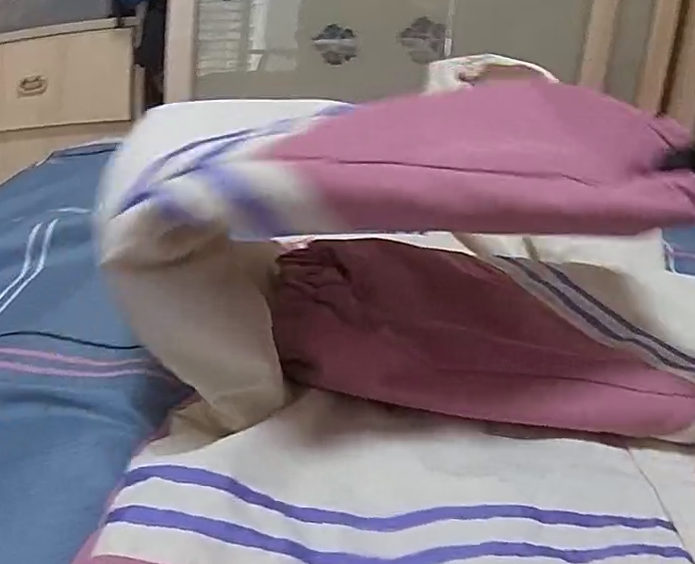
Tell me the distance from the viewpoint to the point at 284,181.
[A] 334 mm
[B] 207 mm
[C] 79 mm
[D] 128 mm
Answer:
B
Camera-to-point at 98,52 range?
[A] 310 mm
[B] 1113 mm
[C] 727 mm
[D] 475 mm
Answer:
B
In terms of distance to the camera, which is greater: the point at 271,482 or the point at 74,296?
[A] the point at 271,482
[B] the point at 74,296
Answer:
B
